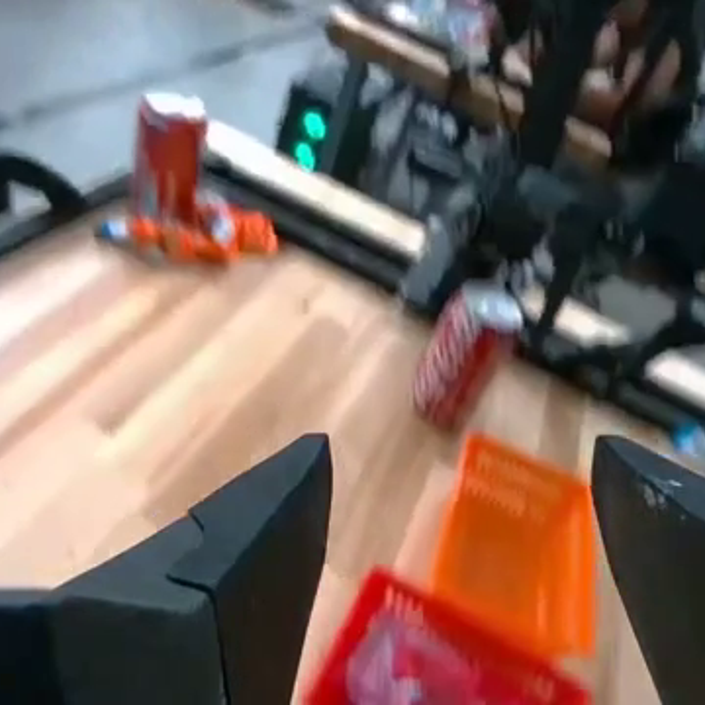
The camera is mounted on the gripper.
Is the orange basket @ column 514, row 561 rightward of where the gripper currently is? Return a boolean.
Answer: true
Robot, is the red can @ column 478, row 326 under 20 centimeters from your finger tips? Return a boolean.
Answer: false
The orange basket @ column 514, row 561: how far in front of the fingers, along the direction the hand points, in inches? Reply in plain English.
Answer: The axial distance from the jaws to the orange basket @ column 514, row 561 is 12.6 inches.
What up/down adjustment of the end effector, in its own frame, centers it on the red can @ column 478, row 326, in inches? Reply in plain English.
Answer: The TCP, moving up or down in the gripper's own frame to center on the red can @ column 478, row 326, needs to go 3.9 inches down.
